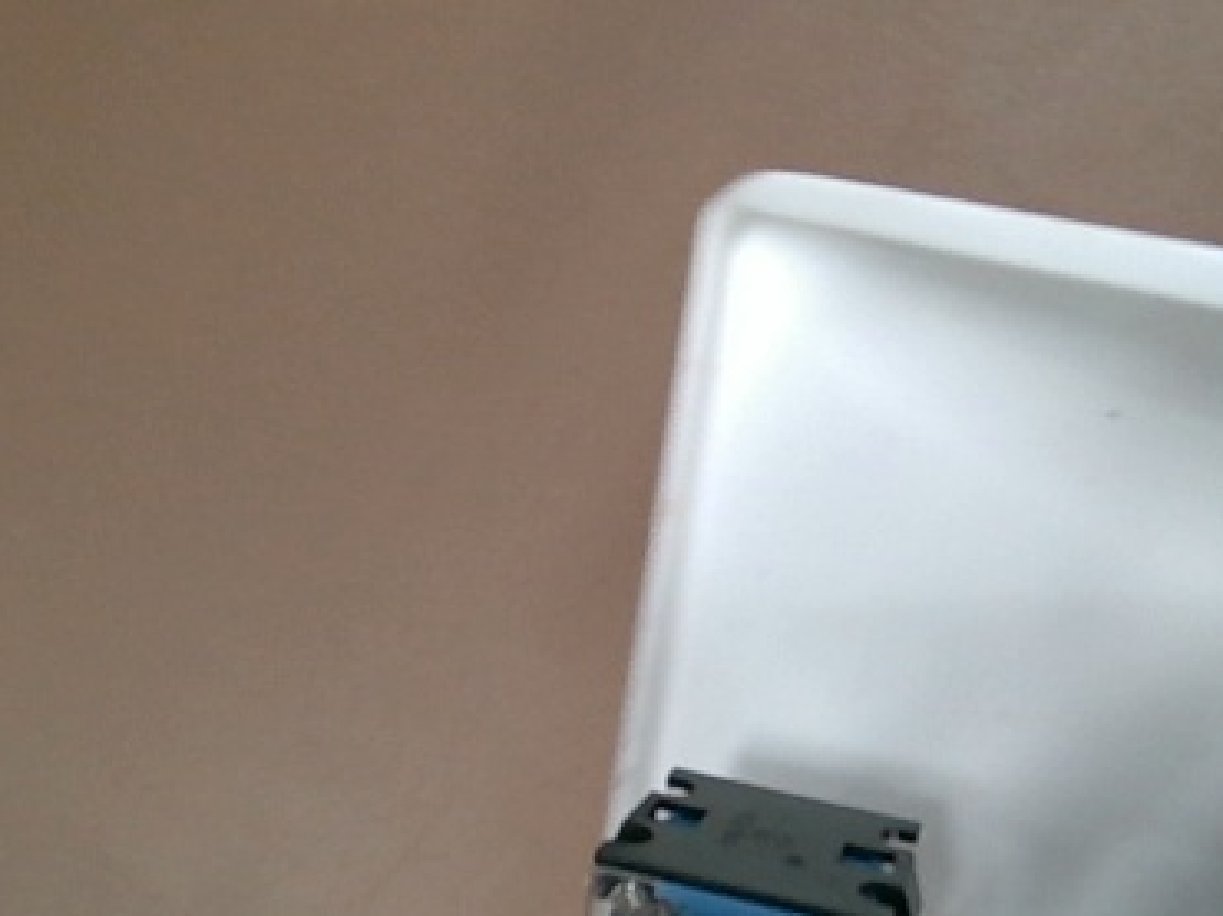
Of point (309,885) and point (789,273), point (309,885) is lower.
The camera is 15 inches above the work surface.
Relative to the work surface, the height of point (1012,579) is 9 inches.
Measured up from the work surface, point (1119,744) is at 9 inches.
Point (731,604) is 9 inches above the work surface.
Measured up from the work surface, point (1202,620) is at 9 inches.
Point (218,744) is 0 inches above the work surface.
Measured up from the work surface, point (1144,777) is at 9 inches.
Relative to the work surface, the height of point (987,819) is 9 inches.
